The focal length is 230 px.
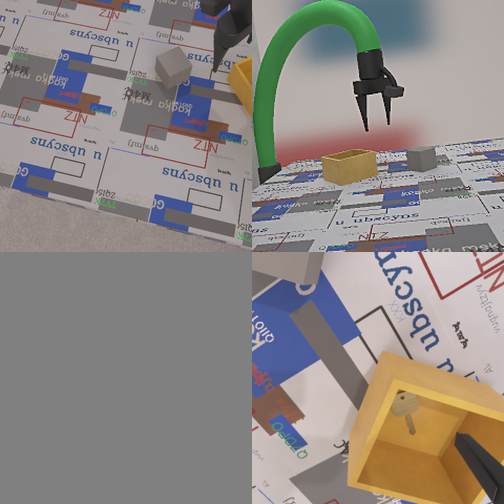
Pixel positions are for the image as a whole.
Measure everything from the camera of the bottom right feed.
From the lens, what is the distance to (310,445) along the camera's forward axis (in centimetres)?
24.1

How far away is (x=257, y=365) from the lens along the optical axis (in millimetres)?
199

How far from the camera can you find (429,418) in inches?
9.25

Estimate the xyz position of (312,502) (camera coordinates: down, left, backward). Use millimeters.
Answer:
(148, 80, -274)

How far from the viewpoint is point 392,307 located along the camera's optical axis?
0.622ft

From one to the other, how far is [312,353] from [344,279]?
0.07 meters

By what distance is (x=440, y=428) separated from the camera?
0.792 feet

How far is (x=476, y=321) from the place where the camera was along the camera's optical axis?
20.2 centimetres

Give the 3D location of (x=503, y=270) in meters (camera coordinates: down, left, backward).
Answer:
(-0.087, -0.100, -0.187)

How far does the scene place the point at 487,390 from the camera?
0.21 meters

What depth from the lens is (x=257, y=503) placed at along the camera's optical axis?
0.27 meters

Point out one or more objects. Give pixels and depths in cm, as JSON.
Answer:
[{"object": "bin", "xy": [431, 447], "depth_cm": 25.0}, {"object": "key", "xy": [405, 407], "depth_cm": 22.3}]
